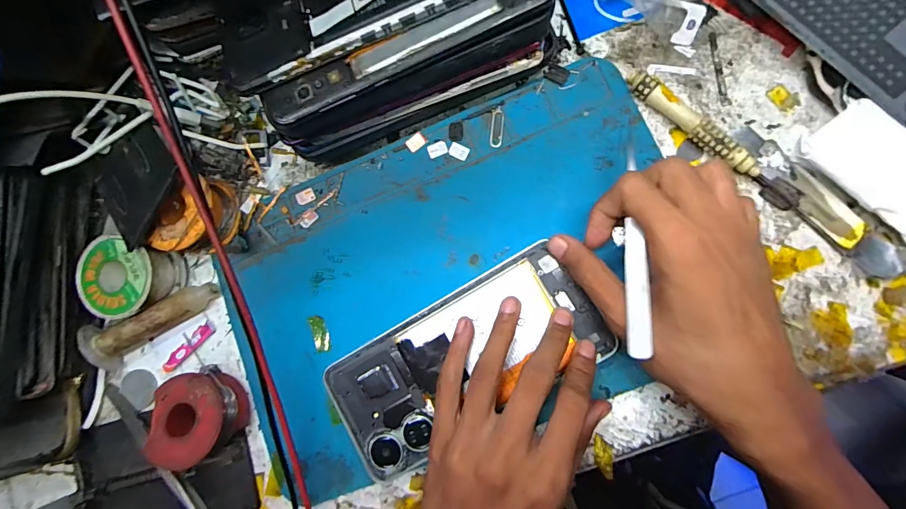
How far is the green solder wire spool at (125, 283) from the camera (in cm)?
27.2
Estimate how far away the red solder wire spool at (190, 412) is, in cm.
25.0
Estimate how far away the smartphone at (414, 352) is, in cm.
24.2
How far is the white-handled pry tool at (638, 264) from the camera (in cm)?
22.1
